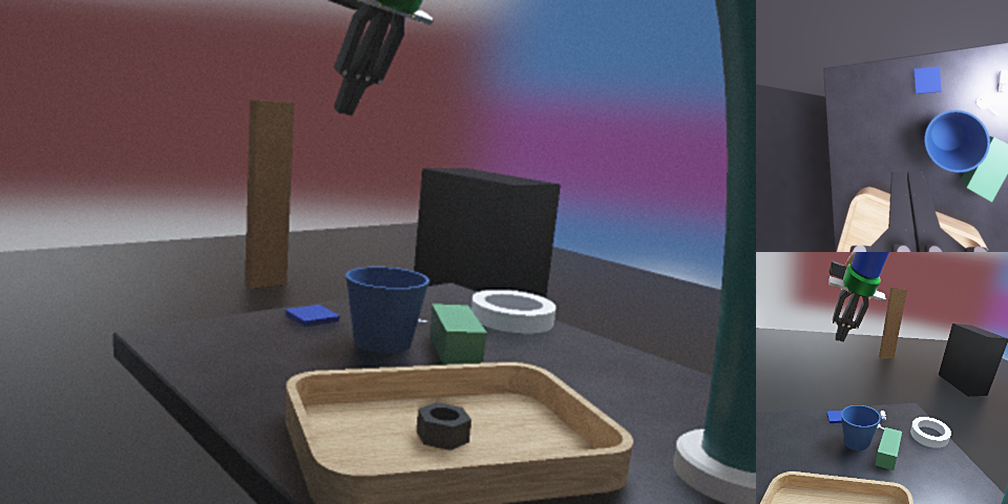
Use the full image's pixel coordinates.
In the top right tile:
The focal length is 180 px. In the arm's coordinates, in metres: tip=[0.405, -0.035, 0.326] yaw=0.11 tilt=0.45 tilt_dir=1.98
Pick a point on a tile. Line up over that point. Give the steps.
Tile: at (928, 80)
Going straight down, the gripper lands at: (911, 132)
Offset right in the image: about 0.034 m
Offset up in the image: about 0.100 m
Image right, in the arm's axes = (cos(yaw), sin(yaw)) = (cos(0.11), sin(0.11)) = (0.994, 0.110)
Image up, in the arm's axes = (-sin(yaw), cos(yaw)) = (-0.110, 0.994)
Move = offset right * image right + offset up * image up = 0.034 * (0.994, 0.110) + 0.100 * (-0.110, 0.994) = (0.023, 0.103) m
Target = tip + move = (0.405, -0.035) + (0.023, 0.103) = (0.428, 0.068) m
Distance to move = sqrt(0.023^2 + 0.103^2) = 0.106 m
Lined up already (within 0.02 m)? 0.106 >= 0.02, so no
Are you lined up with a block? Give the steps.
Block: at (991, 169)
Going straight down, the gripper lands at: (911, 132)
Offset right in the image: about 0.128 m
Offset up in the image: about -0.055 m
Image right, in the arm's axes = (cos(yaw), sin(yaw)) = (cos(0.11), sin(0.11)) = (0.994, 0.110)
Image up, in the arm's axes = (-sin(yaw), cos(yaw)) = (-0.110, 0.994)
Move = offset right * image right + offset up * image up = 0.128 * (0.994, 0.110) + (-0.055) * (-0.110, 0.994) = (0.133, -0.041) m
Target = tip + move = (0.405, -0.035) + (0.133, -0.041) = (0.538, -0.076) m
Distance to move = sqrt(0.133^2 + (-0.041)^2) = 0.139 m
Lined up (within 0.02 m)? 0.139 >= 0.02, so no
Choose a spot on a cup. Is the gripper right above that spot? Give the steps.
Cup: at (957, 141)
Going straight down, the gripper lands at: (911, 132)
Offset right in the image: about 0.084 m
Offset up in the image: about -0.016 m
Image right, in the arm's axes = (cos(yaw), sin(yaw)) = (cos(0.11), sin(0.11)) = (0.994, 0.110)
Image up, in the arm's axes = (-sin(yaw), cos(yaw)) = (-0.110, 0.994)
Move = offset right * image right + offset up * image up = 0.084 * (0.994, 0.110) + (-0.016) * (-0.110, 0.994) = (0.085, -0.007) m
Target = tip + move = (0.405, -0.035) + (0.085, -0.007) = (0.490, -0.042) m
Distance to move = sqrt(0.085^2 + (-0.007)^2) = 0.085 m
Lined up (within 0.02 m)? 0.085 >= 0.02, so no
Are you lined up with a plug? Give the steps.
Plug: at (1002, 81)
Going straight down, the gripper lands at: (911, 132)
Offset right in the image: about 0.163 m
Offset up in the image: about 0.093 m
Image right, in the arm's axes = (cos(yaw), sin(yaw)) = (cos(0.11), sin(0.11)) = (0.994, 0.110)
Image up, in the arm's axes = (-sin(yaw), cos(yaw)) = (-0.110, 0.994)
Move = offset right * image right + offset up * image up = 0.163 * (0.994, 0.110) + 0.093 * (-0.110, 0.994) = (0.152, 0.110) m
Target = tip + move = (0.405, -0.035) + (0.152, 0.110) = (0.557, 0.075) m
Distance to move = sqrt(0.152^2 + 0.110^2) = 0.188 m
Lined up (within 0.02 m)? 0.188 >= 0.02, so no
